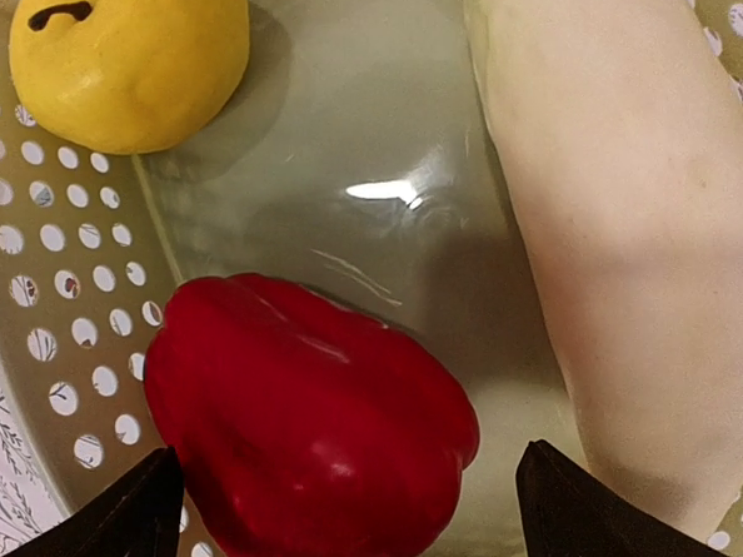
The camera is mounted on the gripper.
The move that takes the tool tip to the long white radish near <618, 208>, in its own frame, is 5.4 cm to the right, 6.4 cm up and 0.8 cm forward.
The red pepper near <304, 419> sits 2.8 cm from the gripper's fingertips.
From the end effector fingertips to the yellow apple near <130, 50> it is 11.4 cm.
